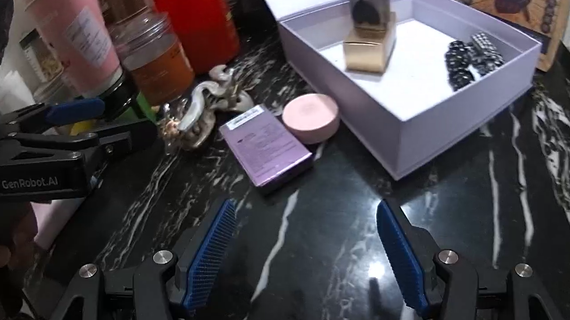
- Is the width of the purple pack located at (270, 154) above 6 centimetres? Answer yes or no.
- no
- Is the width of the pink round compact located at (310, 116) above 3.2 centimetres? Answer yes or no.
- yes
- camera to the purple pack located at (270, 154) distance pls
I need it in cm.
- 22.2 centimetres
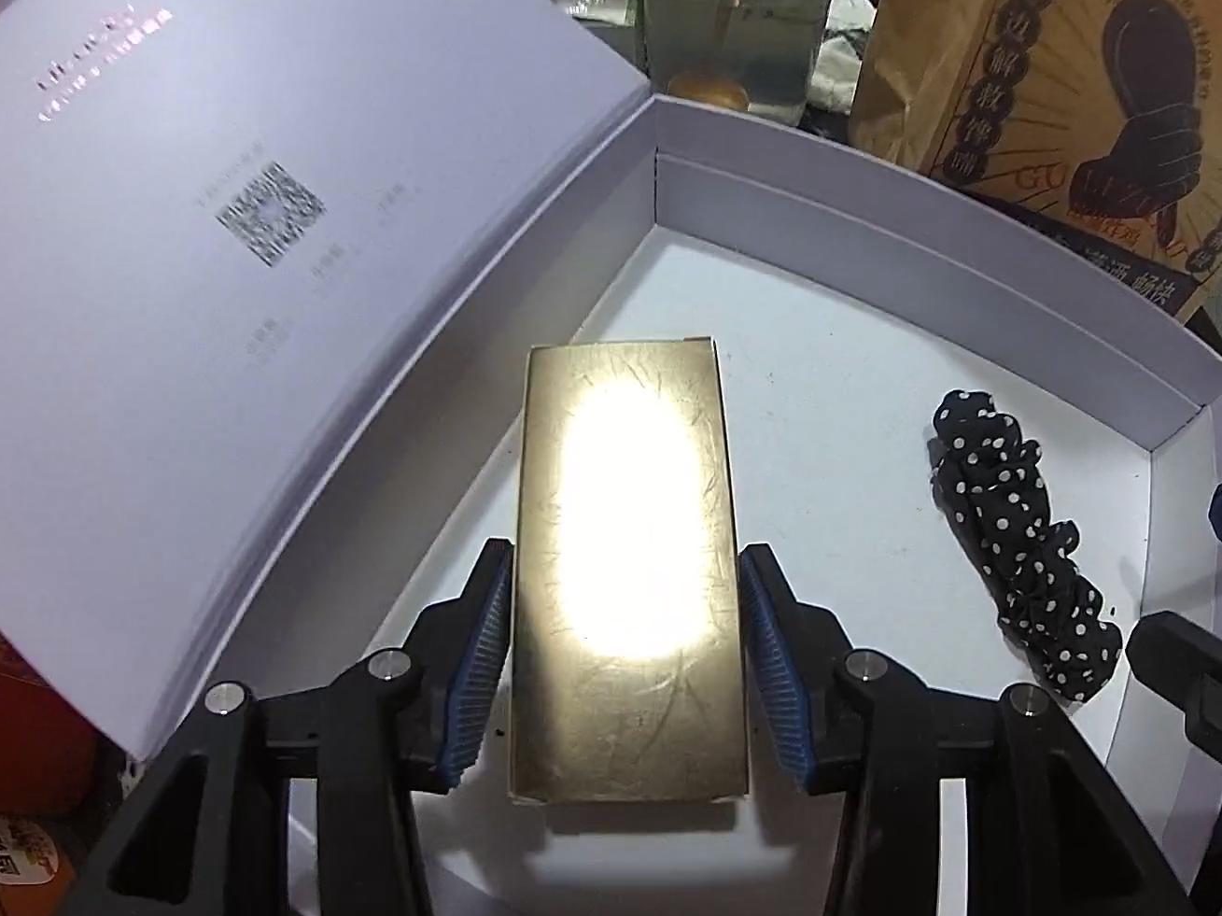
- Is the width of the gold box located at (626, 670) above 3 centimetres? Answer yes or no.
- yes
- camera to the gold box located at (626, 670) distance pls
I need it in cm.
- 9.7 centimetres
